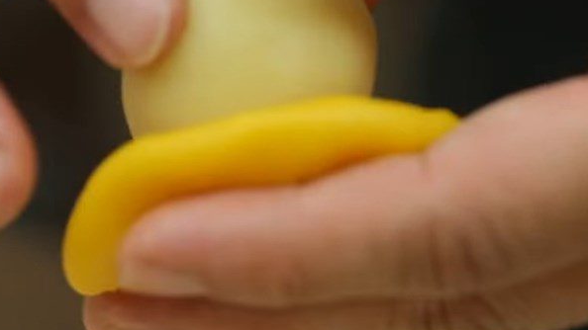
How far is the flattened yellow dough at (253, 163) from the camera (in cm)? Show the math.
Endpoints: (67, 284), (446, 111)
Real size ~ 4.9 cm
Size in pixels = sqrt((446 - 67)**2 + (284 - 111)**2) = 417 px
Focal length ~ 2810 px
Distance = focal length * real size / size in pixels = 2810 * 4.9 / 417 = 33.0 cm
